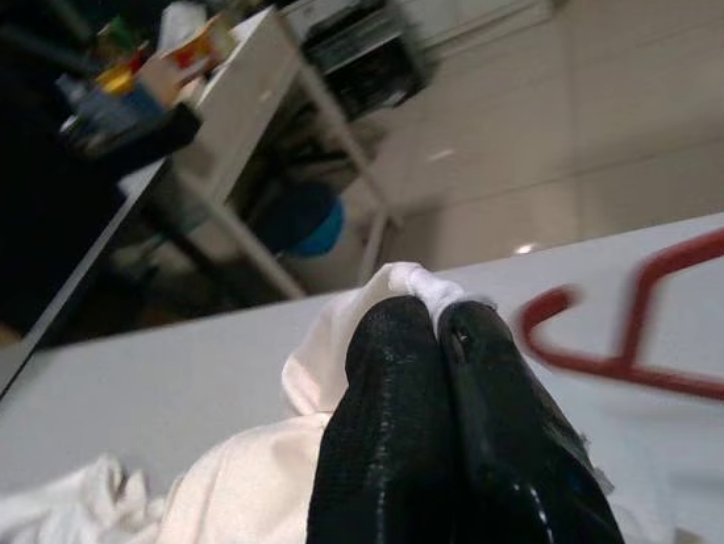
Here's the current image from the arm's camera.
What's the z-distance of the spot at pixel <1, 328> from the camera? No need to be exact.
about 0.73 metres

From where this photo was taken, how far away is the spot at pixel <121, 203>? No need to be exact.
about 0.90 metres

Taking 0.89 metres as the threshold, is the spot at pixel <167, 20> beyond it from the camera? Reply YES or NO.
YES

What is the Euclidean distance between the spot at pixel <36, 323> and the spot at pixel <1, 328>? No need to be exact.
about 0.04 metres

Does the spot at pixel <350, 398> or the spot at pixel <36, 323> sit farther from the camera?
the spot at pixel <36, 323>

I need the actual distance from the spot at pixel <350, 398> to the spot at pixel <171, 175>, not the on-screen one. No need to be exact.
about 1.00 metres

